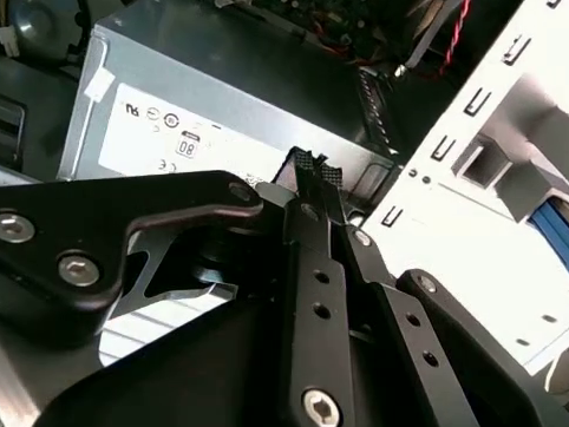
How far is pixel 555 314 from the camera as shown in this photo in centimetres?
47.4

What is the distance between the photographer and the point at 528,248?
0.430 meters

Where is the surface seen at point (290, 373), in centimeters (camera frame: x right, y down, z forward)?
(0.1, 2.3, 6.6)

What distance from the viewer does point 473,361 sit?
0.100 meters

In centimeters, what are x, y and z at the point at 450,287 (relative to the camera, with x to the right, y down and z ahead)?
(16.2, 7.2, 45.7)

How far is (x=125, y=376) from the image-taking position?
63mm

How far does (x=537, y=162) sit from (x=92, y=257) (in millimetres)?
384

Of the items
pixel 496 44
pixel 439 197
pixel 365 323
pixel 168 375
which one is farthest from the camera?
pixel 439 197

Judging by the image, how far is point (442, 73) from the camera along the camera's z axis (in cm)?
19.0

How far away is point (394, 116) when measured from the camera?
265 millimetres

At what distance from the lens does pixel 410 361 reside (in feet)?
0.267

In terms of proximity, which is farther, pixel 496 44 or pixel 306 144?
pixel 306 144

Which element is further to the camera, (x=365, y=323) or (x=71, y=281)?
(x=365, y=323)

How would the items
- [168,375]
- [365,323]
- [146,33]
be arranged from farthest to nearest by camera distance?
1. [146,33]
2. [365,323]
3. [168,375]

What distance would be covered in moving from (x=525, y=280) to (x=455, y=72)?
1.103 feet

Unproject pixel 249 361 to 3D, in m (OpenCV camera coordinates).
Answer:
(-0.006, 0.024, 0.075)

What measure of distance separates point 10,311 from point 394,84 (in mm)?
278

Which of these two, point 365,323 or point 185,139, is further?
point 185,139

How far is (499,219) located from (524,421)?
0.360 meters

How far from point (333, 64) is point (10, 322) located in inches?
10.88

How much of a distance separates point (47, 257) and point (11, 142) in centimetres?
17.6

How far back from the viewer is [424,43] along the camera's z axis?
0.181 meters

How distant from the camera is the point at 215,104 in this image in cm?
20.0
